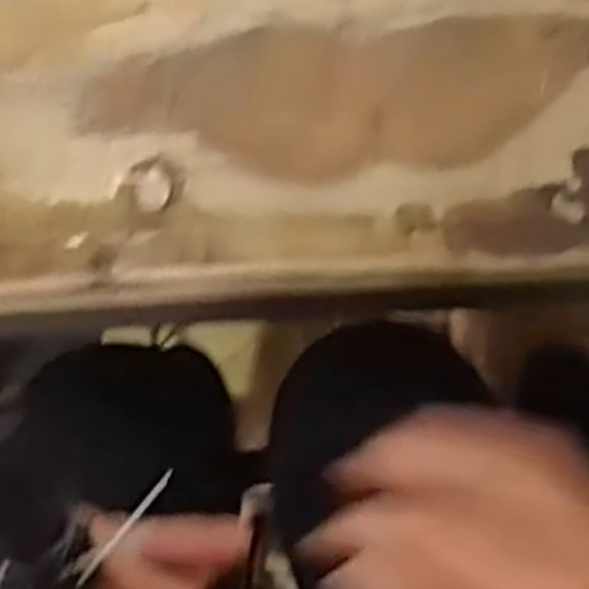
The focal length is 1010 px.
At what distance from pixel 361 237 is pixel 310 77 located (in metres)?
0.076

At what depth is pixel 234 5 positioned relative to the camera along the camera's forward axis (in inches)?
17.10

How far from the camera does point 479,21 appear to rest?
413 mm

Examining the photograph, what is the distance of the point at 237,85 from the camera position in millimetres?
424

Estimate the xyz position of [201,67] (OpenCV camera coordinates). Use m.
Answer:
(-0.040, -0.097, 0.430)

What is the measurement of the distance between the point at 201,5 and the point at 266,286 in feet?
0.431

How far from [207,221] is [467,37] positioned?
0.131m

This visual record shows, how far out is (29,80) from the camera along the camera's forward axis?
0.441 m

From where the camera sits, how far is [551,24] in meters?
0.406

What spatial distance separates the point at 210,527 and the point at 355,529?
0.150 ft

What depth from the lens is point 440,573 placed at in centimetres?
30.0

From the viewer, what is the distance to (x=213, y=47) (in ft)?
1.419

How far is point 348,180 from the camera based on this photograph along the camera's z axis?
401mm

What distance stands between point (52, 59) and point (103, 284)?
10.7 centimetres

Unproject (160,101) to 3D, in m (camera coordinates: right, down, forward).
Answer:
(-0.056, -0.081, 0.427)

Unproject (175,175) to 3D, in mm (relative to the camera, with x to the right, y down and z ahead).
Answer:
(-47, -48, 413)

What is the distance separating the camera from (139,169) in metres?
0.417
